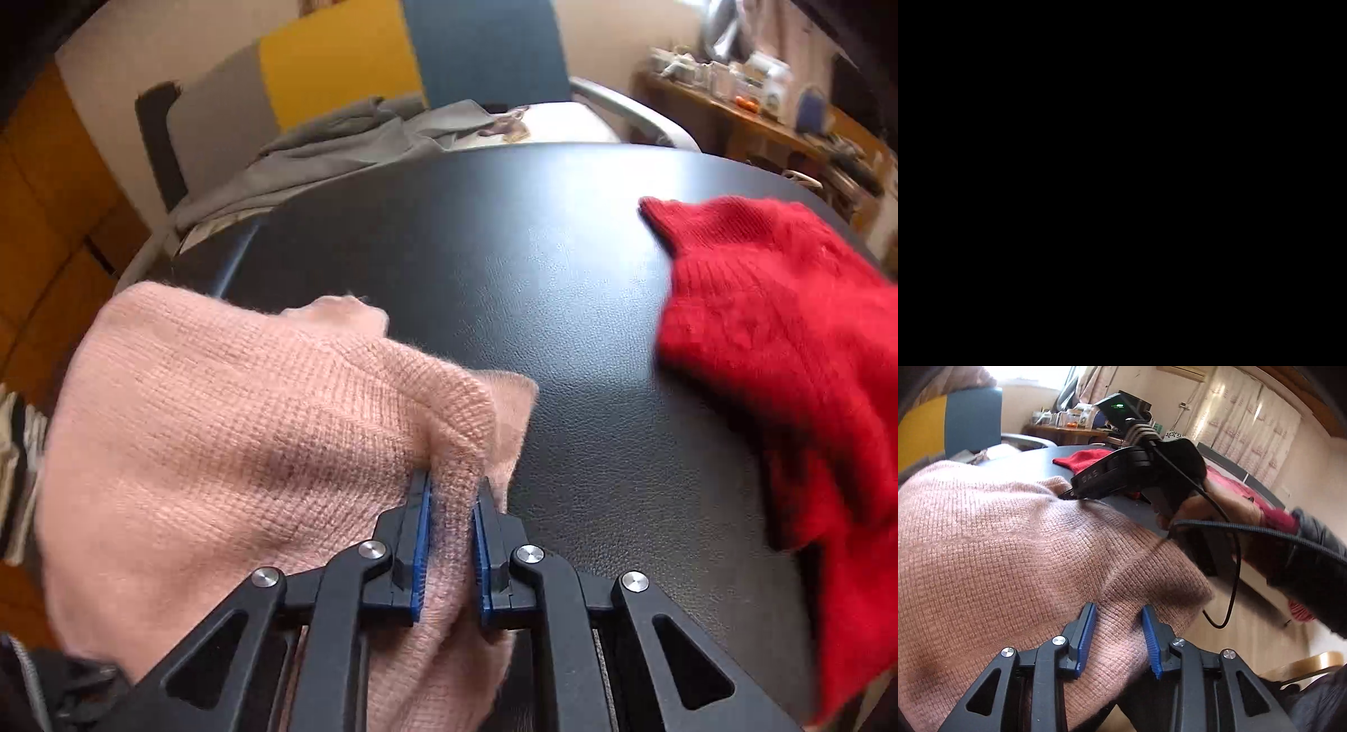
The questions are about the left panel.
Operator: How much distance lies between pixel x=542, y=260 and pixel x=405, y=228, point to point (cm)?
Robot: 11.3 cm
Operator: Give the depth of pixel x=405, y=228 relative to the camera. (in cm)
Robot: 24.4 cm
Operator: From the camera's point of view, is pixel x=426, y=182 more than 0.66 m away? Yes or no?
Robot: No
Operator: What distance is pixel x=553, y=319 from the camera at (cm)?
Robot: 16.9 cm
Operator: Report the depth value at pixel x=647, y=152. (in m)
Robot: 0.270 m
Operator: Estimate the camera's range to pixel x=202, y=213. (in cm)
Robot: 66.6 cm
